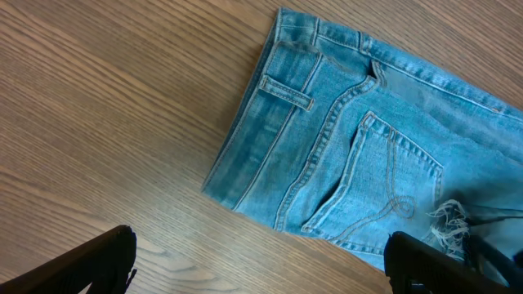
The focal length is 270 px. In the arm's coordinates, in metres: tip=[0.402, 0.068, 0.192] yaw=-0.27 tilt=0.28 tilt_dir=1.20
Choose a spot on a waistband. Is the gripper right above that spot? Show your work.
Waistband: at (245, 143)
Where the gripper would land: (256, 156)
Offset right in the image: about -0.010 m
Offset up in the image: about 0.012 m
Image right, in the arm's axes = (cos(yaw), sin(yaw)) = (cos(-0.27), sin(-0.27)) = (0.964, -0.267)
Image up, in the arm's axes = (-sin(yaw), cos(yaw)) = (0.267, 0.964)
Move = offset right * image right + offset up * image up = -0.010 * (0.964, -0.267) + 0.012 * (0.267, 0.964) = (-0.006, 0.014) m
Target = tip + move = (0.402, 0.068) + (-0.006, 0.014) = (0.396, 0.082) m
Distance to move = sqrt((-0.006)^2 + 0.014^2) = 0.015 m
Lined up (within 0.02 m)? 0.015 < 0.02, so yes
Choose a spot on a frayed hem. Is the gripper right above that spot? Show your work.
Frayed hem: at (444, 219)
Where the gripper would land: (256, 156)
Offset right in the image: about 0.202 m
Offset up in the image: about -0.073 m
Image right, in the arm's axes = (cos(yaw), sin(yaw)) = (cos(-0.27), sin(-0.27)) = (0.964, -0.267)
Image up, in the arm's axes = (-sin(yaw), cos(yaw)) = (0.267, 0.964)
Move = offset right * image right + offset up * image up = 0.202 * (0.964, -0.267) + (-0.073) * (0.267, 0.964) = (0.175, -0.124) m
Target = tip + move = (0.402, 0.068) + (0.175, -0.124) = (0.577, -0.056) m
Distance to move = sqrt(0.175^2 + (-0.124)^2) = 0.214 m
Lined up (within 0.02 m)? 0.214 >= 0.02, so no
